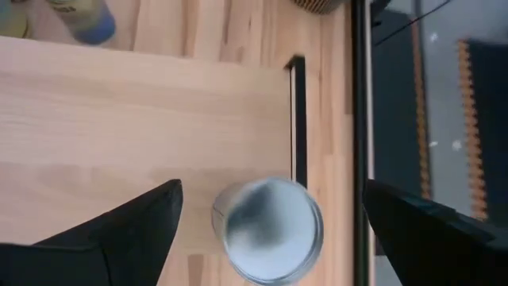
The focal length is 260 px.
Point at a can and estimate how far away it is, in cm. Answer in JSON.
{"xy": [267, 218], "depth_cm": 16.8}
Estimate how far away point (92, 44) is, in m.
0.382
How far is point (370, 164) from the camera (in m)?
0.456
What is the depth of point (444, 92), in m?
1.634
